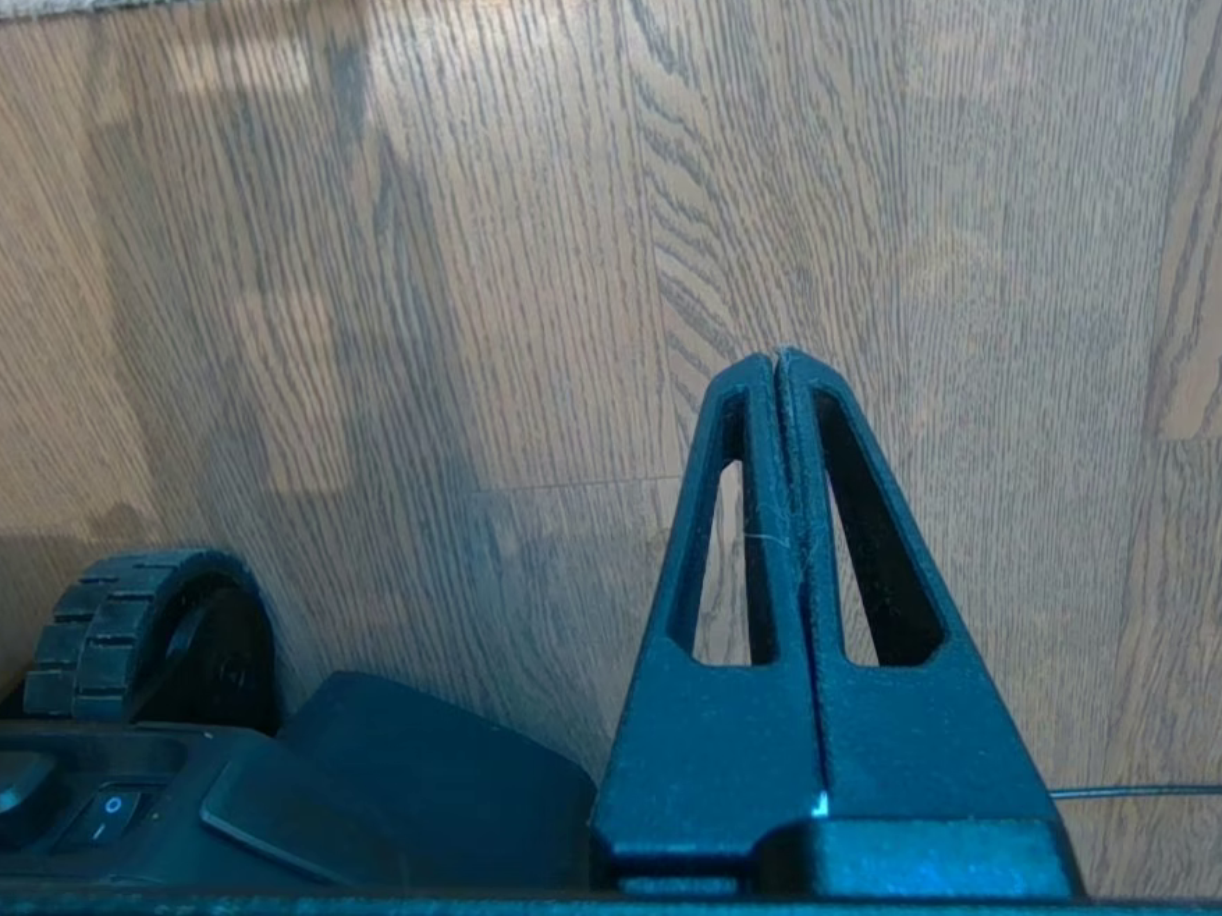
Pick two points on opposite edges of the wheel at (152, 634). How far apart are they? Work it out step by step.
True size ≈ 12.9 cm
Edges: (43, 629), (272, 641)
Apparent size = sqrt((272 - 43)^2 + (641 - 629)^2) = 229 px
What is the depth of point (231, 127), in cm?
43.9
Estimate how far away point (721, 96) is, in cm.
42.3
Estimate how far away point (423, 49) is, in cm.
42.0
